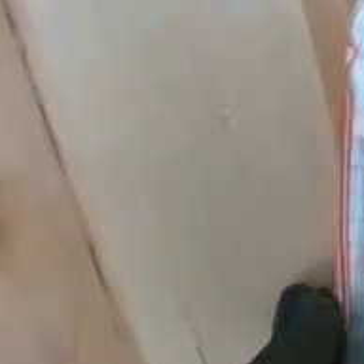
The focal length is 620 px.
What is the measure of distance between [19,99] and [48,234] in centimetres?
2.3

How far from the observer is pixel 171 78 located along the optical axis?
104 mm

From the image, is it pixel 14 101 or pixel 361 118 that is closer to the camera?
pixel 361 118

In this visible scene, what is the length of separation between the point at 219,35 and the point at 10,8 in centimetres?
3.4

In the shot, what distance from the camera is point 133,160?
10.8 centimetres

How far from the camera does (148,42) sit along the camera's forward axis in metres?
0.104

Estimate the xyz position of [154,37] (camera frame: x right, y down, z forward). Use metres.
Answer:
(-0.004, -0.023, 0.103)

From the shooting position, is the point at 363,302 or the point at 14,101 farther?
the point at 14,101

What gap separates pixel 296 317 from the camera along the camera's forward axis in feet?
0.293

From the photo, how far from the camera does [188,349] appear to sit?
11.3cm

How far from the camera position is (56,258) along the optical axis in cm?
11.4

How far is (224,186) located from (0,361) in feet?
0.177

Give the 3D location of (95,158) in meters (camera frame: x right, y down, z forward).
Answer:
(-0.014, -0.004, 0.109)

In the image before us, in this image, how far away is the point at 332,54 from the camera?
0.097 metres

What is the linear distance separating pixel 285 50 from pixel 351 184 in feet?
0.082

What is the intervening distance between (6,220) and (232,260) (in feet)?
0.131

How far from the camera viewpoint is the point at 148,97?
0.346 ft

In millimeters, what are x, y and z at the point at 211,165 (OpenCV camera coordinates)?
(5, -3, 105)

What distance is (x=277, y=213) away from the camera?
10.4cm

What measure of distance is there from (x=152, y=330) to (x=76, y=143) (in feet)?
0.117
